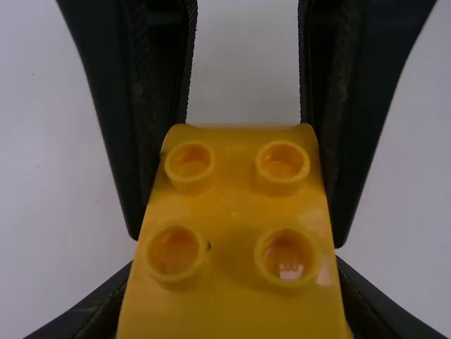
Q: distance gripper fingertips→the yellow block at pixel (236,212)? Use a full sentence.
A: The gap between the jaw tips and the yellow block at pixel (236,212) is about 5.1 cm.
